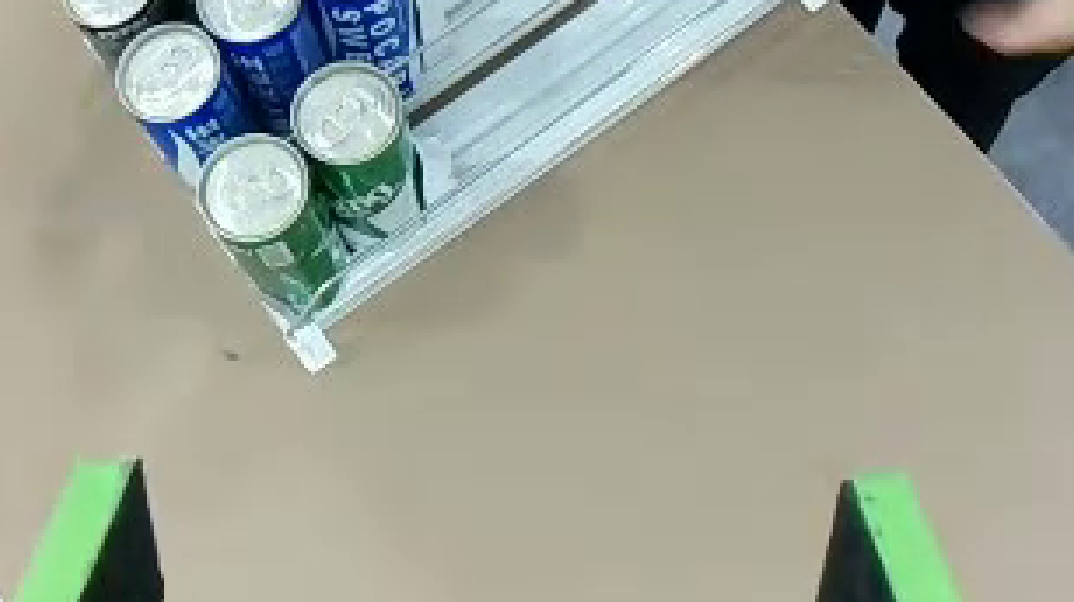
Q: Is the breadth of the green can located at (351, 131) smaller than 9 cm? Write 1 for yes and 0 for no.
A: 1
